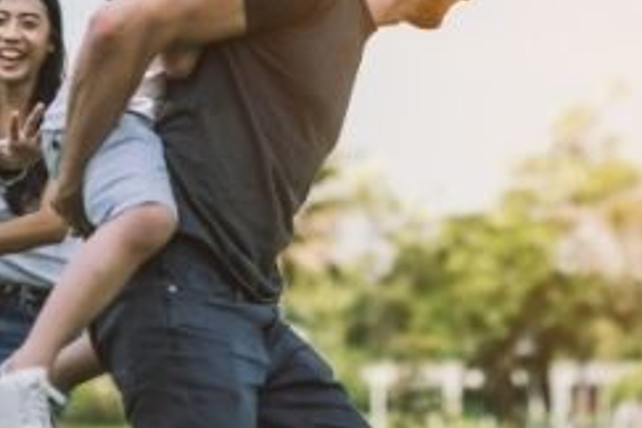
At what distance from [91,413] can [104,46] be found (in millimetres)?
59624

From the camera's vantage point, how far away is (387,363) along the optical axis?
74.6 m

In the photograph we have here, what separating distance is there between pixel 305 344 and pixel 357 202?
51477 millimetres

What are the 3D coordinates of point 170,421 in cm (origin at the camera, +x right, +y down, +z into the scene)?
(-33, 46, 396)

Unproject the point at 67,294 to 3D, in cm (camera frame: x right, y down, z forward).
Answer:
(-57, 18, 402)

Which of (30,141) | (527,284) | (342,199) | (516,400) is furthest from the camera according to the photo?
(516,400)

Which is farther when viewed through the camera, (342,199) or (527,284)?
(527,284)

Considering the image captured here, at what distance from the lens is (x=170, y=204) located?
3.98 metres

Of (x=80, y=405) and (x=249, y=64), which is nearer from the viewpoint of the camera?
(x=249, y=64)

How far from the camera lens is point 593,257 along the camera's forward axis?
2495 inches

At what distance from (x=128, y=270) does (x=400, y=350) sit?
226ft

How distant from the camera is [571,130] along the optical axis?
62.1m

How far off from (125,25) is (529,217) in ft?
202

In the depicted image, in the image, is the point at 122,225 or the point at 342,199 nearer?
the point at 122,225

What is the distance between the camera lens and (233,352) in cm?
405

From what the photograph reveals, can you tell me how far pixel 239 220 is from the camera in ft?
13.4

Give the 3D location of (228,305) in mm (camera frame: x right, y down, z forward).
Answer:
(-213, 210, 4087)

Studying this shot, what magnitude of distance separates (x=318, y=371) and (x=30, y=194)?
79.4 inches

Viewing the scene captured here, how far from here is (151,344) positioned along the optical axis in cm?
401

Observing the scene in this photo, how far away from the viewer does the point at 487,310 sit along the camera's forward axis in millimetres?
67733

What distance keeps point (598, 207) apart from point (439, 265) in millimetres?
11376

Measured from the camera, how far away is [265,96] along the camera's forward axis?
4120mm

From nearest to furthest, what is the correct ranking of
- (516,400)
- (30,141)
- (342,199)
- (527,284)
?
1. (30,141)
2. (342,199)
3. (527,284)
4. (516,400)
